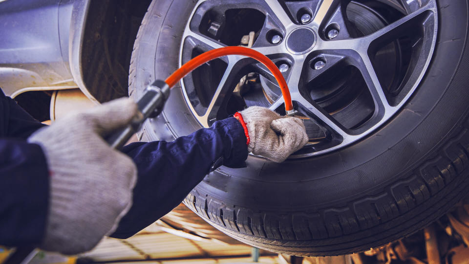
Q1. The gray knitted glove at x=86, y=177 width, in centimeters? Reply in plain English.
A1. Edge to edge, the gray knitted glove at x=86, y=177 spans 9.0 cm.

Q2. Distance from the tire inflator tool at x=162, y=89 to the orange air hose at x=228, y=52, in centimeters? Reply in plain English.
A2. From the orange air hose at x=228, y=52 to the tire inflator tool at x=162, y=89 it is 15.7 cm.

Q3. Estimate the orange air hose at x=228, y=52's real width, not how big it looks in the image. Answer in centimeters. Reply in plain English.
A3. To grasp the orange air hose at x=228, y=52, the gripper must open about 1.1 cm.

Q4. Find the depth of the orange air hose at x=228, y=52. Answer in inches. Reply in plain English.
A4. The distance from the camera to the orange air hose at x=228, y=52 is 27.0 in.

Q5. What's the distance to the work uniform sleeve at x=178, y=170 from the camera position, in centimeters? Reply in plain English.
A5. The work uniform sleeve at x=178, y=170 has a depth from the camera of 68.5 cm.

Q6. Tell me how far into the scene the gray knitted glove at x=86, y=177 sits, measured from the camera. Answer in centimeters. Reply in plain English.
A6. The gray knitted glove at x=86, y=177 has a depth from the camera of 50.1 cm.

